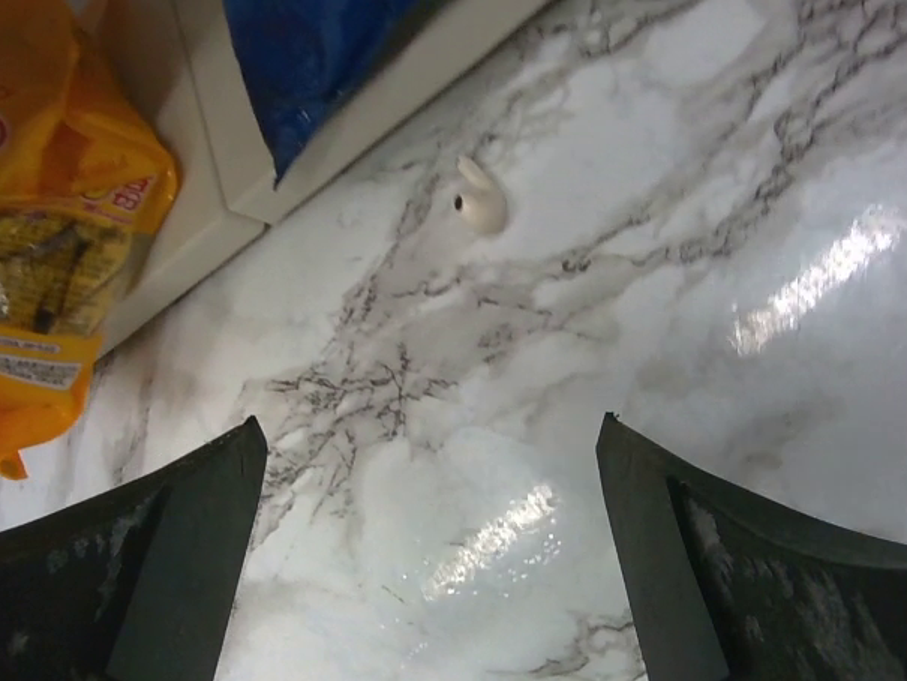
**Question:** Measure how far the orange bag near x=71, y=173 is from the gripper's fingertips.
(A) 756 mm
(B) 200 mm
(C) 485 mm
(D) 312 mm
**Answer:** B

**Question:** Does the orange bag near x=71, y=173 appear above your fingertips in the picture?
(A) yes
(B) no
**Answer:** A

